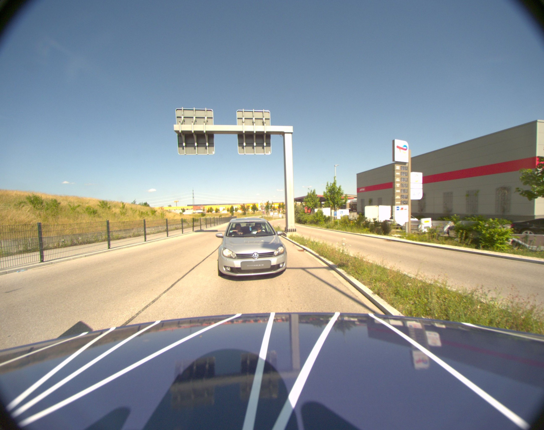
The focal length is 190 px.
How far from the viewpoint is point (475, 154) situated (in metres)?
20.5

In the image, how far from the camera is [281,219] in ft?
163

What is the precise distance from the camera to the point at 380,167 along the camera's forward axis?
1344 inches

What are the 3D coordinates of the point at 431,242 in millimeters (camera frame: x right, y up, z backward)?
(8679, -1375, -10466)

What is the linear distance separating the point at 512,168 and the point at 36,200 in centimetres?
4365

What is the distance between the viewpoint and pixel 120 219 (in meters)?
23.8

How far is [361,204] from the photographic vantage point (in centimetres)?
3979

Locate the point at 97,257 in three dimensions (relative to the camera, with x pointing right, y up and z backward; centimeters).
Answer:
(-735, -171, -802)

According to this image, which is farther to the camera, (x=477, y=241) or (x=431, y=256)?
(x=477, y=241)

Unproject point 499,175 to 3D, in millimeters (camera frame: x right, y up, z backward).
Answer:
(22178, 4117, -18685)

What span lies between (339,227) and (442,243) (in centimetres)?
854

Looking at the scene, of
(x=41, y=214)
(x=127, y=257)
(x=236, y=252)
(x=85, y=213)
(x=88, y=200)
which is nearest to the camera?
(x=236, y=252)

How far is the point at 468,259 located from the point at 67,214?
1084 inches

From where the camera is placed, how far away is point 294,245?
10.0 metres

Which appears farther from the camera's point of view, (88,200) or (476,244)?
(88,200)

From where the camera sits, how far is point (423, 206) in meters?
26.5

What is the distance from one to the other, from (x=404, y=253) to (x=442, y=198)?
2310cm

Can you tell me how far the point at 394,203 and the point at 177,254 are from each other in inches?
506

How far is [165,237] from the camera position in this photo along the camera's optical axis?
16148 mm

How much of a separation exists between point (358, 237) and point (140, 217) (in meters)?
29.8

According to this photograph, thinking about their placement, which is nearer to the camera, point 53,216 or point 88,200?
point 53,216

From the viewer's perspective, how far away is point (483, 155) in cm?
1988

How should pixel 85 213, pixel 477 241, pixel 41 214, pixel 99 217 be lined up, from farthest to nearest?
1. pixel 99 217
2. pixel 85 213
3. pixel 41 214
4. pixel 477 241
